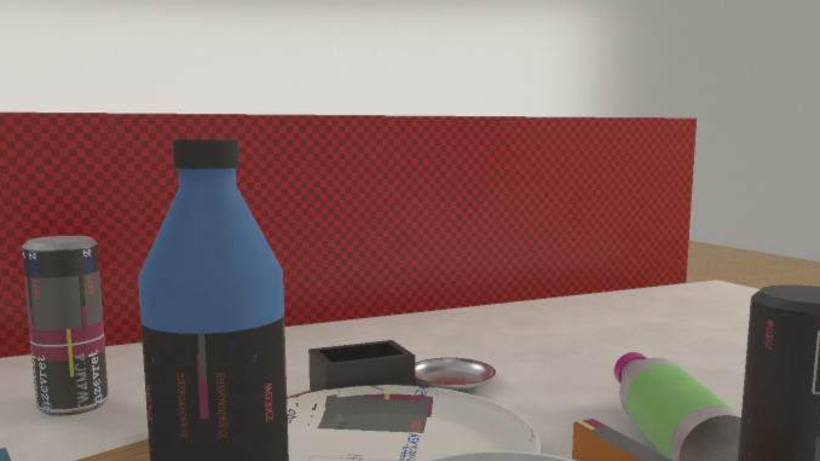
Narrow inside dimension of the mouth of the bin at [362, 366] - 4 cm
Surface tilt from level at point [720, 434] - 90°
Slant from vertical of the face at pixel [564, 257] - 0°
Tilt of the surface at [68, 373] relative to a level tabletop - 90°
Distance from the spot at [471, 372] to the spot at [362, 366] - 12 cm
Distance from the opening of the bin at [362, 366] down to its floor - 3 cm
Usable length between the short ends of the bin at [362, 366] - 6 cm
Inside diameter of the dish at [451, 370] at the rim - 7 cm
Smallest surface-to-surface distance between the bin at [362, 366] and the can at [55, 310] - 16 cm
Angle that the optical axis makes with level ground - 7°
